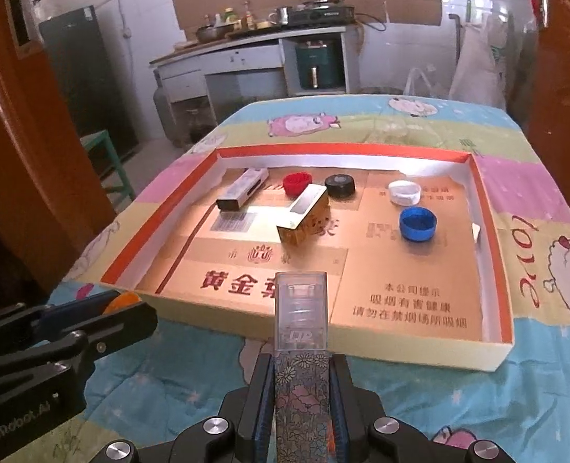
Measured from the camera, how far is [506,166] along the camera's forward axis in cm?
33.0

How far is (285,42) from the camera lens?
1511 mm

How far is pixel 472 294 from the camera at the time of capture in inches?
7.78

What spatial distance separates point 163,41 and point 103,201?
8.018 ft

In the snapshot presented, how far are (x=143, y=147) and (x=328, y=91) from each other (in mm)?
1843

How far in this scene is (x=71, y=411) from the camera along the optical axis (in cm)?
8.0

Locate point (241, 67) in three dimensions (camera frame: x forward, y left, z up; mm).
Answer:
(1644, 251, 924)

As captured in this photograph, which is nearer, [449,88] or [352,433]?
[352,433]

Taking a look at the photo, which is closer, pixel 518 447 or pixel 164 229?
pixel 518 447

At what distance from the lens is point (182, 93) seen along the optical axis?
187.6 centimetres

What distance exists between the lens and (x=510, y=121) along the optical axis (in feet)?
1.48

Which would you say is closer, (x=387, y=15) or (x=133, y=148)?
(x=387, y=15)

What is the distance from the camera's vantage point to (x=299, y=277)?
0.12 metres

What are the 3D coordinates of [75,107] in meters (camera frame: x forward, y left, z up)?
(2.021, 1.625, 1.029)

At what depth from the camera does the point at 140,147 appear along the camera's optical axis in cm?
274.4

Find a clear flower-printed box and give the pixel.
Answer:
(301, 372)

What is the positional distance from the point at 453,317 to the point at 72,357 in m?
0.22

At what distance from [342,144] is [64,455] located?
38.5 cm
